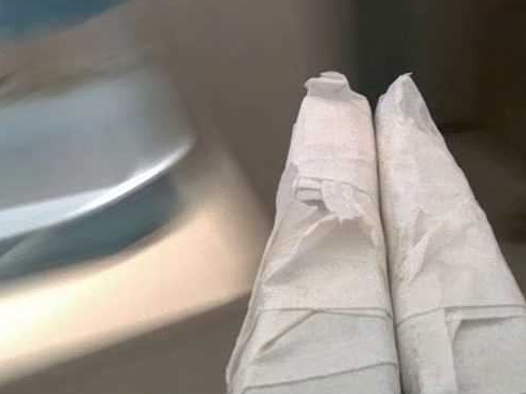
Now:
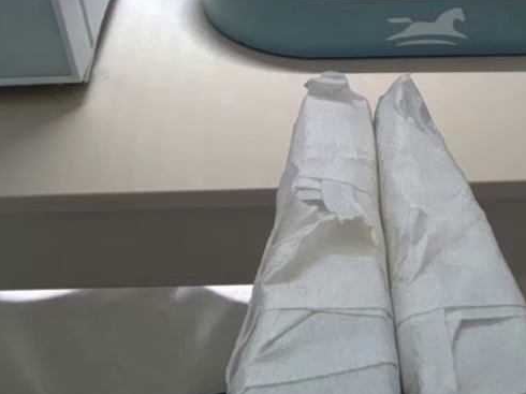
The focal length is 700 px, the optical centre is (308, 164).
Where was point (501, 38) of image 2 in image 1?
[86, 235]
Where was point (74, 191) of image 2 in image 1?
out of view
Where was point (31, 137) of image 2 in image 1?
out of view
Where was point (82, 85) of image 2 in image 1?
out of view
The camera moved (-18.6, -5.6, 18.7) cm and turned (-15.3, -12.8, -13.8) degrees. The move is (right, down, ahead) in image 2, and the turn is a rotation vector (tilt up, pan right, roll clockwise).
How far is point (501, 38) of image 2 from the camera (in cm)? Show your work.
Same point in image 1: (86, 235)
Lens distortion: small
Without the rotation = (86, 235) rotated by (15.3, 12.8, 13.8) degrees = (259, 13)
Parallax in x = 259 - 501 = -242 px
Pixels from centre = 259 - 308 = -49 px
Depth = (focal length · move right - pixels from centre · move ahead) / parallax = (700 · (-18.6) - (-49) · 18.7) / (-242) = (-13020 - (-916.3)) / (-242) = -12103.7 / (-242) = 50.0 cm
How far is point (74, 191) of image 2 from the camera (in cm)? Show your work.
Same point in image 1: out of view, so can't triangulate
Depth by eye ≈ 41.2 cm
